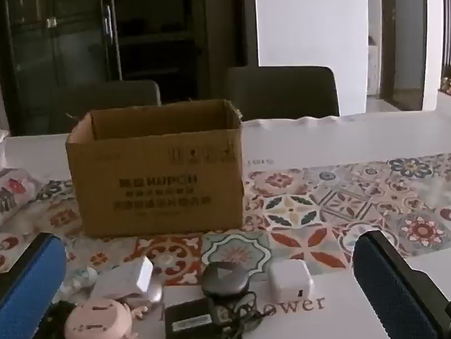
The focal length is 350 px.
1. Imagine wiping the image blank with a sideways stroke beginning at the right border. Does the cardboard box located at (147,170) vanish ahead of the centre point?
no
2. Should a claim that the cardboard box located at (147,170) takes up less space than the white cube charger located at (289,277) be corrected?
yes
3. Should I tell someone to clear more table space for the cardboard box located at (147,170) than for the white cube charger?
yes
